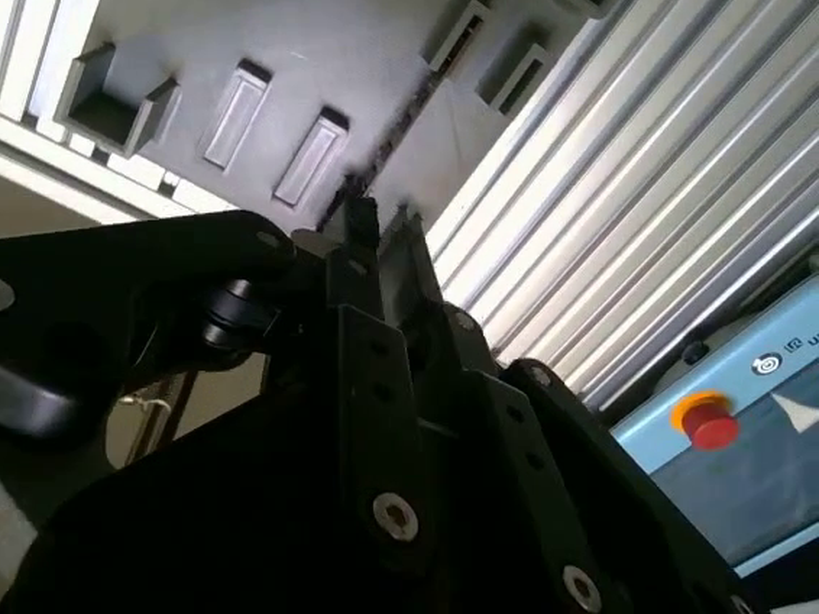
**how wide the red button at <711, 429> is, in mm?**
27 mm

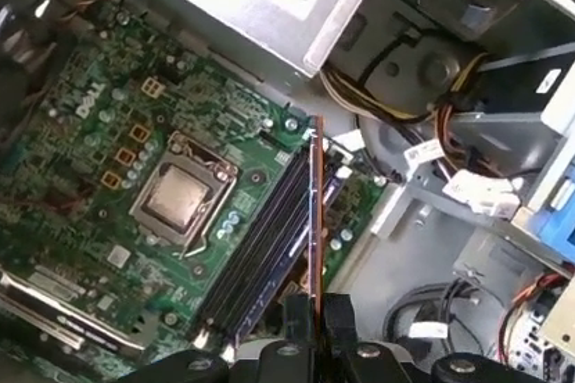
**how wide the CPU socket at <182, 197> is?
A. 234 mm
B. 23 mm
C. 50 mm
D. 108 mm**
C. 50 mm

